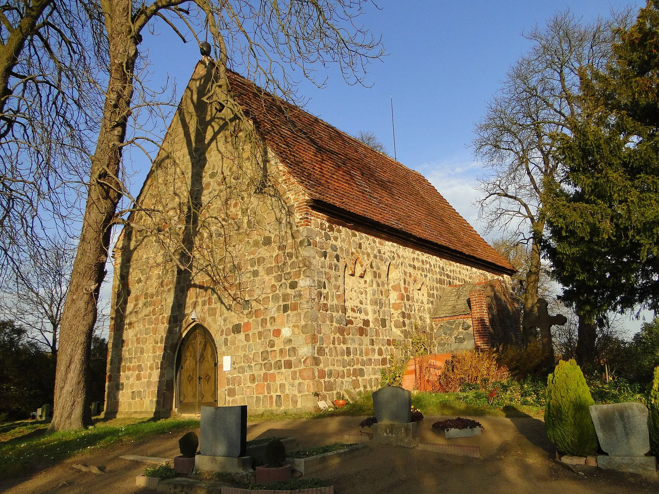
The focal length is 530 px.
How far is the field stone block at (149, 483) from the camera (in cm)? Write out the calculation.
Edges: (135, 477), (159, 480)
Real size ≈ 32.4 cm
Apparent size = √((159 - 135)² + (480 - 477)²) = 24 px
Distance = focal length × real size / apparent size = 530 × 32.4 / 24 = 715.5 cm
